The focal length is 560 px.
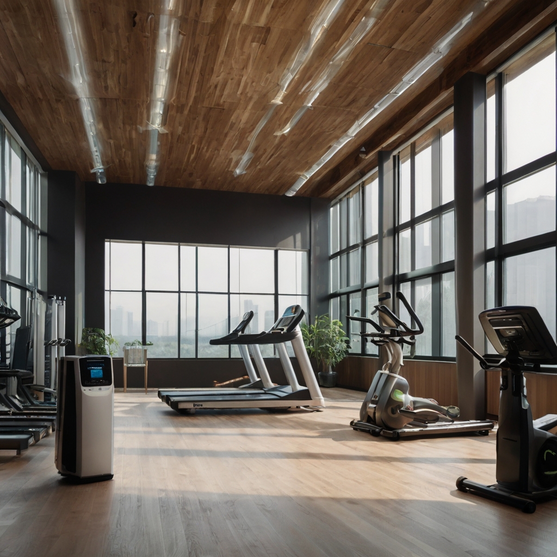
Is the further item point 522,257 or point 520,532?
point 522,257

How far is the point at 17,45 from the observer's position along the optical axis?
5.68 meters

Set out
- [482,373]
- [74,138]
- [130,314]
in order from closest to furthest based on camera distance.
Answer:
[482,373] → [74,138] → [130,314]

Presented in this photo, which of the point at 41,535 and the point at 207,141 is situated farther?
the point at 207,141

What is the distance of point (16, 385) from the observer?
22.9 feet

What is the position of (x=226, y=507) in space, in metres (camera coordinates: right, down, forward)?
(-0.27, 1.20, 2.93)

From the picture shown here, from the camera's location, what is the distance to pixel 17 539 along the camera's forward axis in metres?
2.42

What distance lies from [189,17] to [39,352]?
474 centimetres

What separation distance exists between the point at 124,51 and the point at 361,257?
586 cm

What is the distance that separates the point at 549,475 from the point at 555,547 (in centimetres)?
84

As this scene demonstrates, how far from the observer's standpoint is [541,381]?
562 centimetres

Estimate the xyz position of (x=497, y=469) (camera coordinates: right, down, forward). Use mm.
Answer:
(1255, 1093, 3207)

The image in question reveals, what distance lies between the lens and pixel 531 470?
10.1ft

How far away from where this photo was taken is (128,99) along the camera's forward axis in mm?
6957

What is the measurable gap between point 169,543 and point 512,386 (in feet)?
6.55

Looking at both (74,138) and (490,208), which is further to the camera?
(74,138)

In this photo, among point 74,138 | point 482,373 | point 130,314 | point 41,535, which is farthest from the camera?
point 130,314

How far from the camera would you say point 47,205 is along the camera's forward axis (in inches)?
384

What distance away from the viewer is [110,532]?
251 cm

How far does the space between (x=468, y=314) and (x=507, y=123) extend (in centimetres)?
225

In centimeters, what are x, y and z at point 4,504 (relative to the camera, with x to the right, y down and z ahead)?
(-145, 119, 296)

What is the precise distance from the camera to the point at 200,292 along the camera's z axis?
1144 cm

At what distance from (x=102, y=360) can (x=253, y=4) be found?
3468mm
